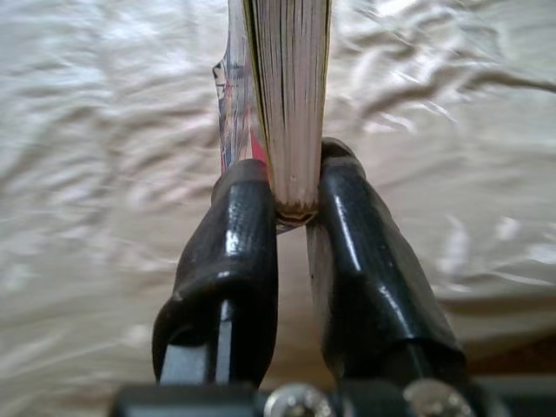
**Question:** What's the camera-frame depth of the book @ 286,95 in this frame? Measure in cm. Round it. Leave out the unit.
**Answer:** 7

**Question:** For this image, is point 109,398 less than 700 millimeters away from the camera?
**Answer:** Yes.

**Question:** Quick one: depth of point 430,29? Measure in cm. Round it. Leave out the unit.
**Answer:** 51

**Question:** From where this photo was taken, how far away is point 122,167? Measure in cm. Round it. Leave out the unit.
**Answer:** 40

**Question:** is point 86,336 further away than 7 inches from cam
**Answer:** Yes.

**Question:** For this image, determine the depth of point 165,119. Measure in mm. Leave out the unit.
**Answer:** 433

